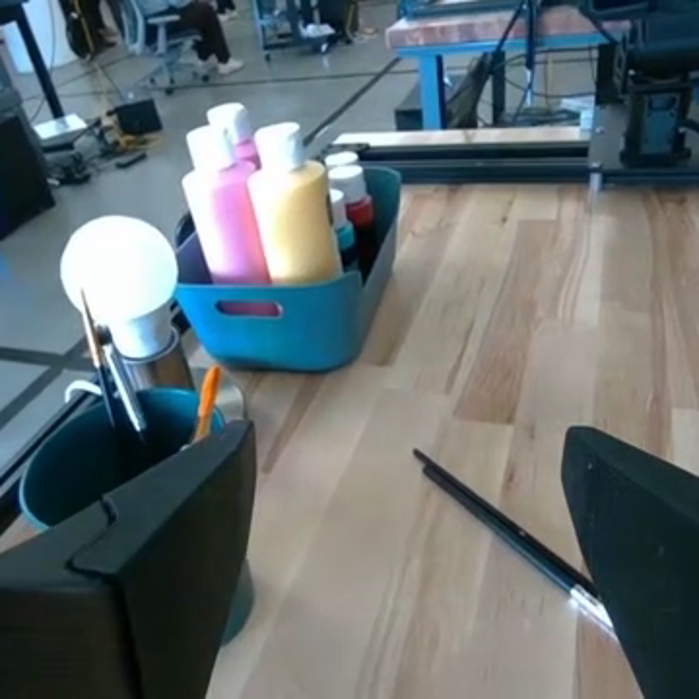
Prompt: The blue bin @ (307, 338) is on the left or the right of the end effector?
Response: left

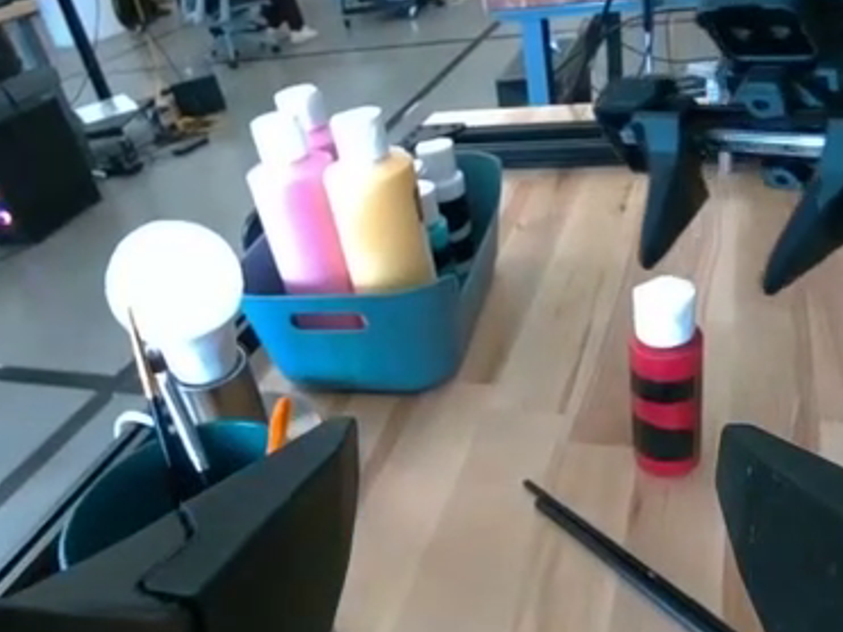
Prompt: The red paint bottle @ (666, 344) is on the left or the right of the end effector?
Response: right

